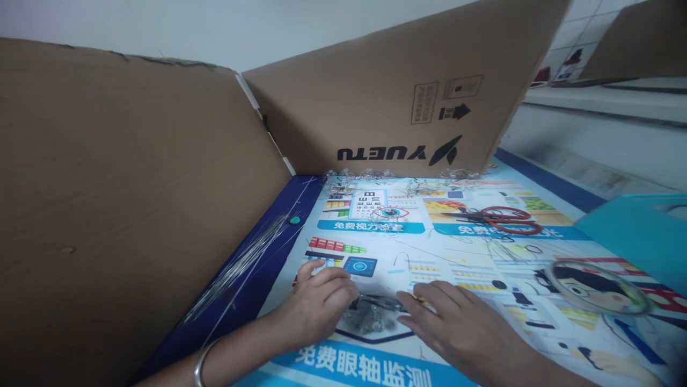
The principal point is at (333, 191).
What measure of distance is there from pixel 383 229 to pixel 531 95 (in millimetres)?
878

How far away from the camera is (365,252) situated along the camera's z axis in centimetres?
34.8

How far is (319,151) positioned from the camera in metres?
0.63

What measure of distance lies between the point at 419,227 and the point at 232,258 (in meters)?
0.44

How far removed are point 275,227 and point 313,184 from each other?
26.1cm

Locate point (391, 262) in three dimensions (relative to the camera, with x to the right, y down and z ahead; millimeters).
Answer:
(109, 176, 317)

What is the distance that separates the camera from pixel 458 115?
404mm

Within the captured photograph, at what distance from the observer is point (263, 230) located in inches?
18.21

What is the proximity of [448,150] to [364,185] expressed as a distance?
26.8 centimetres

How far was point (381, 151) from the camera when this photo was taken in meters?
0.54

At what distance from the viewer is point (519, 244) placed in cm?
31.1

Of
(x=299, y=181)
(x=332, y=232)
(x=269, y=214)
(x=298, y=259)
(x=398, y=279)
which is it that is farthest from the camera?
(x=299, y=181)

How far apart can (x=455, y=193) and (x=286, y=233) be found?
47.9 cm

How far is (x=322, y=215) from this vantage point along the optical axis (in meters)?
0.47

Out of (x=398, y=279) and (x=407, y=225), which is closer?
(x=398, y=279)

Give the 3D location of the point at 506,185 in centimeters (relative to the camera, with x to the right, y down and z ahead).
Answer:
(47.1, -2.4, 46.0)

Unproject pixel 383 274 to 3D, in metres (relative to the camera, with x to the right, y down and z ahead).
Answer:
(0.090, 0.197, 0.302)

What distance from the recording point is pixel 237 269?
0.36 meters

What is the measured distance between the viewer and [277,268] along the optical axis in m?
0.35

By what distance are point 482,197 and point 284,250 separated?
521mm

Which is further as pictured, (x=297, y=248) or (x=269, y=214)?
(x=269, y=214)

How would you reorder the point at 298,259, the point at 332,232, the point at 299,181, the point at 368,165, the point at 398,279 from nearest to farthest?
1. the point at 398,279
2. the point at 298,259
3. the point at 332,232
4. the point at 368,165
5. the point at 299,181

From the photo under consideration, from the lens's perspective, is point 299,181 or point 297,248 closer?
point 297,248
